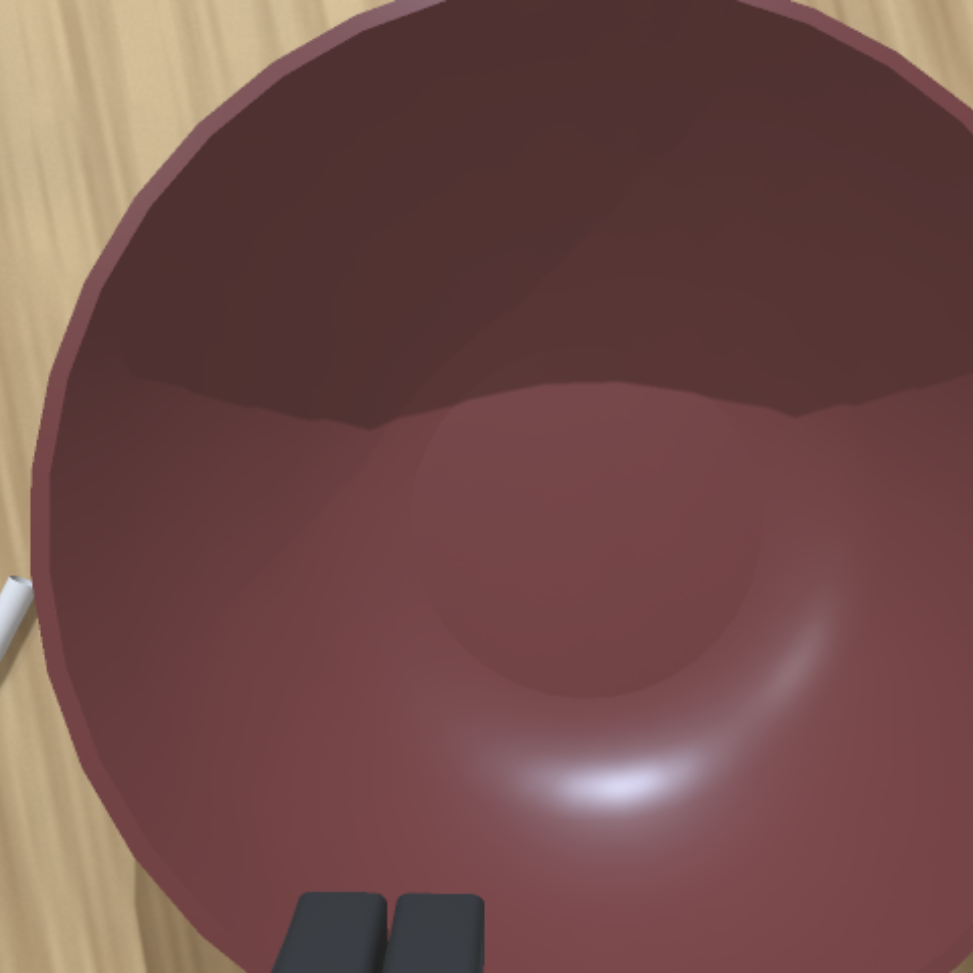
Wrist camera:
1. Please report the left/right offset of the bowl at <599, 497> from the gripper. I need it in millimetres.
27 millimetres right
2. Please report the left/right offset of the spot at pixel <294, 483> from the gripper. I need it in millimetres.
35 millimetres left
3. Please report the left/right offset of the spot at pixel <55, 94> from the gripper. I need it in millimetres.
93 millimetres left
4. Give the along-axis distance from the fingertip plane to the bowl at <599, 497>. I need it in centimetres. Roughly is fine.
Approx. 12 centimetres
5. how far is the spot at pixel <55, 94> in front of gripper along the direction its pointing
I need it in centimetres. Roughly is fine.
Approx. 16 centimetres
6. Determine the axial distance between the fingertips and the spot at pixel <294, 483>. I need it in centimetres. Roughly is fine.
Approx. 11 centimetres
